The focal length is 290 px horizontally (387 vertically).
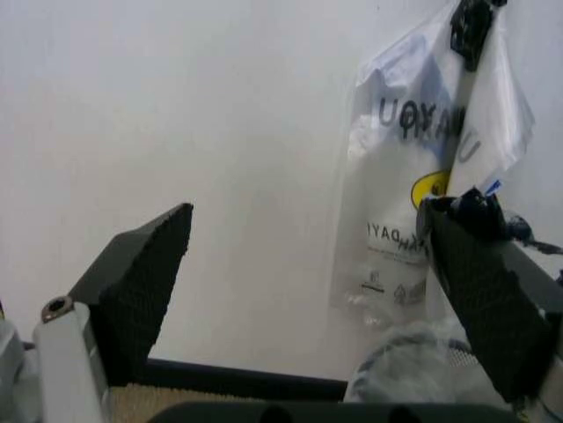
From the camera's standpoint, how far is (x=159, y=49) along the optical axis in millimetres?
425

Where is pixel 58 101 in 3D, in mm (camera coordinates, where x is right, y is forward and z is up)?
(-354, 452, 134)

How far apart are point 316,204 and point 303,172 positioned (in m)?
0.046

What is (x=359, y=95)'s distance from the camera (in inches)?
16.50

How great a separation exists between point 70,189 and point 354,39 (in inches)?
19.77

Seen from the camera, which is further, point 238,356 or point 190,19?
point 238,356

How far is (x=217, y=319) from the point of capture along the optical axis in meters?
0.546

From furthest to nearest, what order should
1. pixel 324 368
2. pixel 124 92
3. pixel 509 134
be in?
pixel 324 368 > pixel 124 92 > pixel 509 134

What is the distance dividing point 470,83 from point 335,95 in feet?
0.612

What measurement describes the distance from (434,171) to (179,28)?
410 mm

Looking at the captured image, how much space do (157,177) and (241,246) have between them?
16.7 cm

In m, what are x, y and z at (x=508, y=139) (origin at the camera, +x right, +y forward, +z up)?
(0.278, 0.344, 0.067)

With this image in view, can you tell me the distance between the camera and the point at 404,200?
441mm

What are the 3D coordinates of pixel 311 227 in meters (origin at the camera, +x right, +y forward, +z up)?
(0.055, 0.488, -0.019)

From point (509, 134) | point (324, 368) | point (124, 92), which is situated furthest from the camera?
point (324, 368)

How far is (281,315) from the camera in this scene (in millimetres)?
537

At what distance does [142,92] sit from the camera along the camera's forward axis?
44.2cm

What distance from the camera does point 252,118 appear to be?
0.445 m

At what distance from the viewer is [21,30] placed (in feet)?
1.399

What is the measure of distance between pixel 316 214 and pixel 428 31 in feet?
0.839

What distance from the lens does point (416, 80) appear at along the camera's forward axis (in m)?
0.404

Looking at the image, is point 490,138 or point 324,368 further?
point 324,368

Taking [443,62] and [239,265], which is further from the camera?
[239,265]
